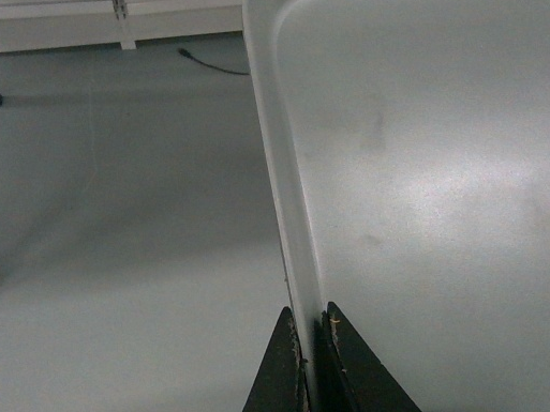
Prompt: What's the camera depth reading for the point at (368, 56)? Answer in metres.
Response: 0.131

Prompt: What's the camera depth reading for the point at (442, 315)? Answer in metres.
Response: 0.107

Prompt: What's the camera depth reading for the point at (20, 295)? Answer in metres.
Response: 0.907

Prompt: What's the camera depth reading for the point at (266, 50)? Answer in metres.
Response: 0.127

